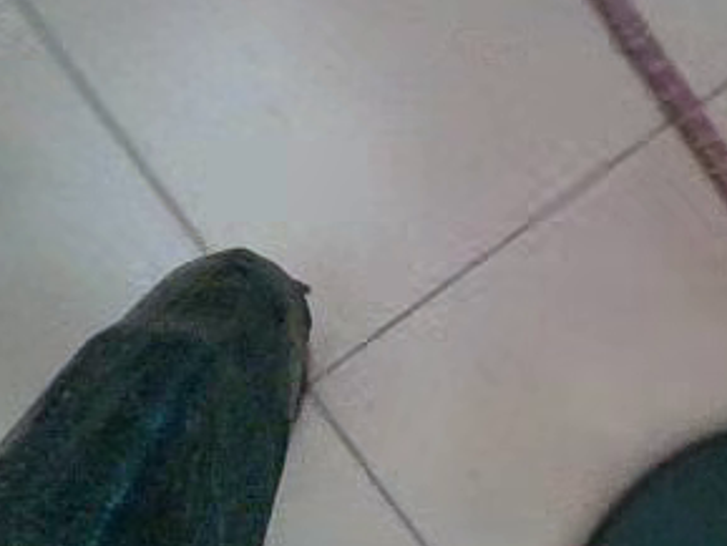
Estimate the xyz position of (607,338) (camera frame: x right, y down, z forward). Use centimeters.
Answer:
(17.5, 4.7, 71.3)

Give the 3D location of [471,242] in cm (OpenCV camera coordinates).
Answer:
(7.7, -2.1, 70.6)

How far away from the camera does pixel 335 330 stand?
70.1cm

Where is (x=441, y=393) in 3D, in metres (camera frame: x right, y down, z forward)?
(0.055, 0.083, 0.705)

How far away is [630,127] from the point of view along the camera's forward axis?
0.712 metres

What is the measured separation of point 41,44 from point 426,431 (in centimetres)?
35.7

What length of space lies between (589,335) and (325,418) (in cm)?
19.3

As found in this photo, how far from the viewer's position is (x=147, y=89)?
690 mm

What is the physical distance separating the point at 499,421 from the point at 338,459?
4.46 inches

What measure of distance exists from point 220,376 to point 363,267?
0.628m

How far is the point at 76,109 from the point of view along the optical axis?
27.18 inches

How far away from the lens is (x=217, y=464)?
0.076 meters

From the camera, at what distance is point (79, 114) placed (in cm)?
69.1

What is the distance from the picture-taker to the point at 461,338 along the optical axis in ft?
2.313

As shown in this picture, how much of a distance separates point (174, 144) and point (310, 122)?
0.089 meters

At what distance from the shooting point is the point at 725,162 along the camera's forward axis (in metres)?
0.713

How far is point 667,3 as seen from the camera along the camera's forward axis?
70.7cm

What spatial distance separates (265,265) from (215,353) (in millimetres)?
21
